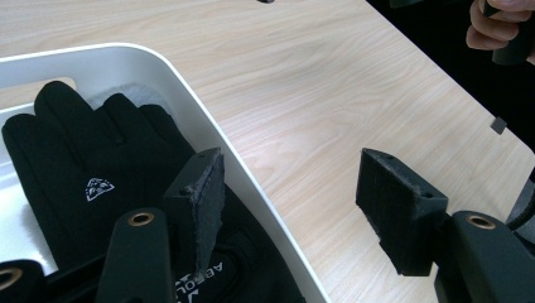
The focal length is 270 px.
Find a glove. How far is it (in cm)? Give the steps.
Location: (101, 158)
Endpoints: (32, 208), (145, 105)
Size in pixels = sqrt((145 - 32)^2 + (208 - 105)^2) = 153 px
Physical size: about 9.4 cm
Depth = focal length * physical size / size in pixels = 270 * 9.4 / 153 = 16.6 cm
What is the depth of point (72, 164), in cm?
16.1
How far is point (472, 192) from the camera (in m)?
0.38
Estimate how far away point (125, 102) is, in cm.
19.5
